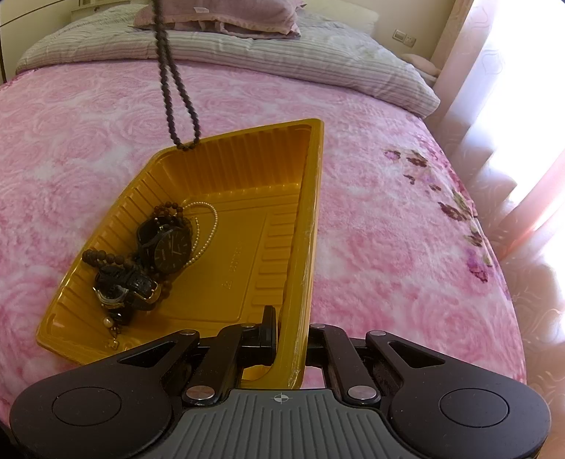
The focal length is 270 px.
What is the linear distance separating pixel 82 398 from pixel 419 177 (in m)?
0.552

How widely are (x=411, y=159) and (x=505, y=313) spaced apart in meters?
0.352

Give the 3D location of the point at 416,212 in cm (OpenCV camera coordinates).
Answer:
(21.1, -2.8, 39.9)

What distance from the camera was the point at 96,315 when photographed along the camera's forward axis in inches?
6.72

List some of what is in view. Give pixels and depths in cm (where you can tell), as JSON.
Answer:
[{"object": "pink rose-patterned fleece blanket", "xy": [374, 221], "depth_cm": 36.4}, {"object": "black round-faced wristwatch", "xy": [171, 247], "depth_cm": 20.9}, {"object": "fine white pearl chain", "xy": [216, 220]}, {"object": "striped grey quilt", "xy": [245, 55], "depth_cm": 61.6}, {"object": "mustard-yellow ribbed plastic tray", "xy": [226, 169], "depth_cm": 27.4}]

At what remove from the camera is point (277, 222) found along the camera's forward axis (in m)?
0.232

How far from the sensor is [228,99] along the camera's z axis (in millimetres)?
535

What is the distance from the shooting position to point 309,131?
0.783 ft

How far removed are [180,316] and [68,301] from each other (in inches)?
3.49

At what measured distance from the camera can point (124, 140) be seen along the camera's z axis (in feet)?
1.269

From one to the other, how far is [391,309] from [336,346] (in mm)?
222

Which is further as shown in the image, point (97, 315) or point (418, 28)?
point (418, 28)

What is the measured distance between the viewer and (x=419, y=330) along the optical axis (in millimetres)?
259

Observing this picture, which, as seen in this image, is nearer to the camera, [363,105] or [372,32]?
[363,105]

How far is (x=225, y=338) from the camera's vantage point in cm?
8.1

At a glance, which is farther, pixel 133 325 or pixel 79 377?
pixel 133 325

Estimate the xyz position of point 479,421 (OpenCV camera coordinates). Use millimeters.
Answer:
(43, 40, 36)

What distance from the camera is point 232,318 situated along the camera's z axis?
0.172 meters
